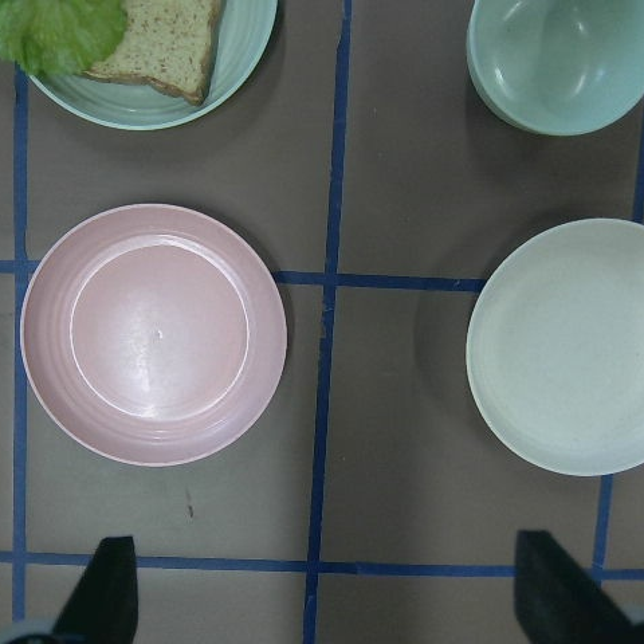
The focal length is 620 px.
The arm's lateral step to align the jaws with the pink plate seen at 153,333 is 111 mm left.
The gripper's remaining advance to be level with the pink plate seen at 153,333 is 341 mm.
